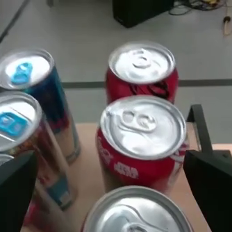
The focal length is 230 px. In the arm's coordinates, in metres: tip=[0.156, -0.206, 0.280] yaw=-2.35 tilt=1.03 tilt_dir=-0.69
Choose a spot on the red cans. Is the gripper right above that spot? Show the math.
Red cans: at (141, 132)
Going straight down, the gripper lands at: (120, 185)
Error right in the picture ≈ 0.016 m
Error up in the picture ≈ 0.031 m
Picture right, in the arm's axes = (cos(yaw), sin(yaw)) = (cos(-2.35), sin(-2.35)) = (-0.703, -0.711)
Picture up, in the arm's axes = (-sin(yaw), cos(yaw)) = (0.711, -0.703)
Move = error right · picture right + error up · picture up = 0.016 · (-0.703, -0.711) + 0.031 · (0.711, -0.703) = (0.011, -0.033) m
New position = tip + move = (0.156, -0.206) + (0.011, -0.033) = (0.167, -0.239) m
Length of the move = √(0.011² + (-0.033)²) = 0.035 m
Lined up (within 0.02 m)? 0.035 ≥ 0.02, so no
